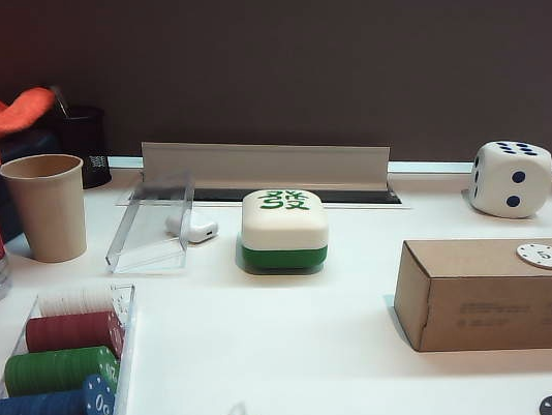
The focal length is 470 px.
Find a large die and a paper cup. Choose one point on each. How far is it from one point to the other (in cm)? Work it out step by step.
Large die: pixel (513, 171), depth: about 58.5 cm
Paper cup: pixel (44, 183), depth: about 43.5 cm
Difference across the image: about 50.5 cm
Depth difference = 58.5 - 43.5 = 15.0 cm
Distance = sqrt(difference across the image^2 + depth difference^2) = sqrt(50.5^2 + 15.0^2) = 52.7 cm
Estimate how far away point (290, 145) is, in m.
0.739
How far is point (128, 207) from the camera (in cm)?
59.1
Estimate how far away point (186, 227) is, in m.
0.517
